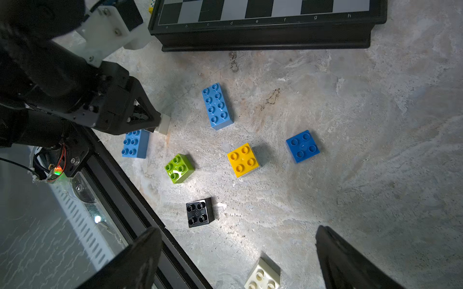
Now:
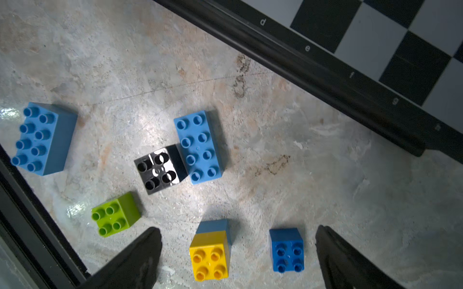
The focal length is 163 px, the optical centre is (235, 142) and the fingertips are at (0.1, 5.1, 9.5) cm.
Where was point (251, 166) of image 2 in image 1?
[256, 105]
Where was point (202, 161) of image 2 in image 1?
[217, 110]
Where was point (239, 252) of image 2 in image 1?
[269, 170]
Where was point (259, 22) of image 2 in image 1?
[230, 24]
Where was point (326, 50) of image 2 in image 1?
[266, 17]
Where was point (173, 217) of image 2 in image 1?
[215, 161]
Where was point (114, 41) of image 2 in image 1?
[165, 77]
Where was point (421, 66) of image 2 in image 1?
out of view
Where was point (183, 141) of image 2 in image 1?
[206, 100]
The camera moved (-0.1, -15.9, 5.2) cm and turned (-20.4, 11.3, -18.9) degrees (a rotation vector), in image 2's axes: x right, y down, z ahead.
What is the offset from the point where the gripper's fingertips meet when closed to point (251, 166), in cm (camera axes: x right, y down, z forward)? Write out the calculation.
In image 1: (256, 105)
Lens distortion: small
Corrected for the turn = (256, 105) rotated by (20.4, -11.3, 18.9) degrees = (248, 43)
Disparity in y = 43 - 166 = -123 px
Pixels from centre = 43 - 142 = -99 px
Depth = (focal length × move down - pixels from centre × move ahead) / disparity = (163 × (-15.9) - (-99) × 5.2) / (-123) = (-2591.7 - (-514.8)) / (-123) = -2076.9 / (-123) = 16.9 cm
Right of the camera ≈ 1.7 cm
Down from the camera ≈ 2.3 cm
Offset = (right, down, depth) - fingertips = (1.7, 2.3, 16.9) - (0.1, 5.1, 9.5) = (1.6, -2.8, 7.4) cm
Between the fingers? no
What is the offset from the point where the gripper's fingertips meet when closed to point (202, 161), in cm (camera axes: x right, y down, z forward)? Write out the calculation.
In image 1: (217, 110)
Lens distortion: small
Corrected for the turn = (217, 110) rotated by (20.4, -11.3, 18.9) degrees = (203, 29)
Disparity in y = 29 - 161 = -132 px
Pixels from centre = 29 - 142 = -113 px
Depth = (focal length × move down - pixels from centre × move ahead) / disparity = (163 × (-15.9) - (-113) × 5.2) / (-132) = (-2591.7 - (-587.6)) / (-132) = -2004.1 / (-132) = 15.2 cm
Right of the camera = (x - centre x) × depth / focal length = (202 - 235) × 15.2 / 163 = -3.1 cm
Down from the camera = (y - centre y) × depth / focal length = (161 - 142) × 15.2 / 163 = 1.8 cm
Offset = (right, down, depth) - fingertips = (-3.1, 1.8, 15.2) - (0.1, 5.1, 9.5) = (-3.2, -3.3, 5.7) cm
Between the fingers? no
